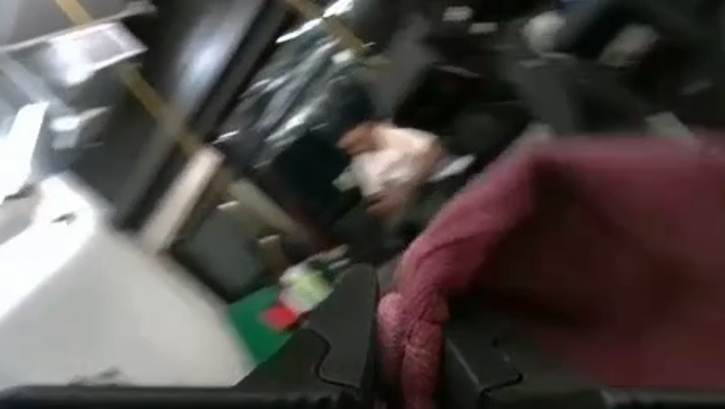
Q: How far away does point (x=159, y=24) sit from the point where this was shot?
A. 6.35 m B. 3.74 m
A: B
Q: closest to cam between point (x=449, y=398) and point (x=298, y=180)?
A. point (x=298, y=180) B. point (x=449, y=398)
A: B
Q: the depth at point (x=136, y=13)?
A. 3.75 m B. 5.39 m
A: A
